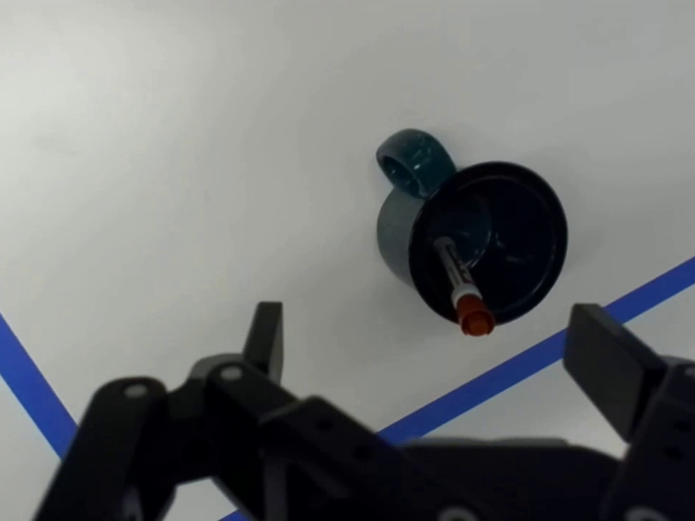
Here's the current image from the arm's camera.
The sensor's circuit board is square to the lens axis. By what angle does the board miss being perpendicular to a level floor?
About 72 degrees
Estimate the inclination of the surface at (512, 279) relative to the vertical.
About 6 degrees
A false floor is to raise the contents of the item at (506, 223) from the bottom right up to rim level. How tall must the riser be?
About 7.8 centimeters
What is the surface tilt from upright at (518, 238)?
About 7 degrees
